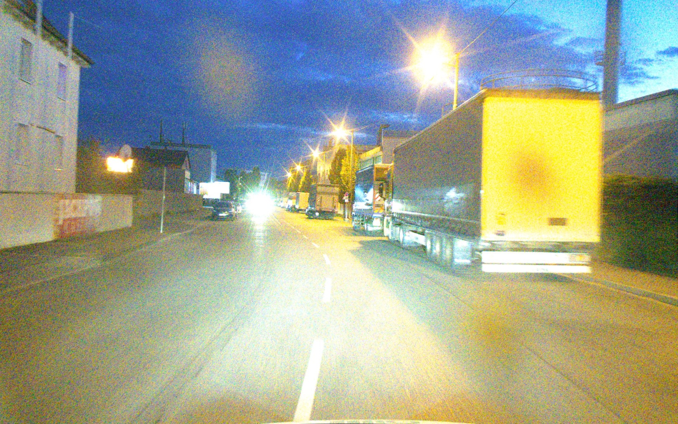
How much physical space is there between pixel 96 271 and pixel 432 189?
377 inches

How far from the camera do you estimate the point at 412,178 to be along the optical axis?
2107 cm

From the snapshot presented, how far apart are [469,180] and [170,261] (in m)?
8.16

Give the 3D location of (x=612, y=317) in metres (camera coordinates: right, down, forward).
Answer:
(3.91, 1.51, 8.30)

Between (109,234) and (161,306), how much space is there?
16322 mm

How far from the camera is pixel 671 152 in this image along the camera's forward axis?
49.2 ft

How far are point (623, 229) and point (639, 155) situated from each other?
2329 mm

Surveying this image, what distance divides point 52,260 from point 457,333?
35.3 feet

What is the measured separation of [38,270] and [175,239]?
42.2ft

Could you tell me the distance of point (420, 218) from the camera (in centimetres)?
1895

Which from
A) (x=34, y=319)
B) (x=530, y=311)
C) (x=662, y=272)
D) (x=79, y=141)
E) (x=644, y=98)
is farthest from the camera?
(x=79, y=141)

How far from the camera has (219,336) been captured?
676 centimetres

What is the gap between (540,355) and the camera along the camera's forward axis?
6.02 metres

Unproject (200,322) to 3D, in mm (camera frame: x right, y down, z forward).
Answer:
(-1914, 1441, 7592)

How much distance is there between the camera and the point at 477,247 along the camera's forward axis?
13274 mm

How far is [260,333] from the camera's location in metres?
6.94

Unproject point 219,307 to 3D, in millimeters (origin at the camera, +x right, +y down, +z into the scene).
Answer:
(-1909, 1440, 8669)

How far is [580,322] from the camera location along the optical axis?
25.8 feet

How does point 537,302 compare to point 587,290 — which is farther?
point 587,290

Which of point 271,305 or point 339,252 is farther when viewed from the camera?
point 339,252

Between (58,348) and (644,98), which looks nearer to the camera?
(58,348)

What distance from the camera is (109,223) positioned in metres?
24.7

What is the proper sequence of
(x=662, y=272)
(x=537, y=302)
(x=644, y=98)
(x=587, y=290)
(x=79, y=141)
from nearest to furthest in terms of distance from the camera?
(x=537, y=302) → (x=587, y=290) → (x=662, y=272) → (x=644, y=98) → (x=79, y=141)
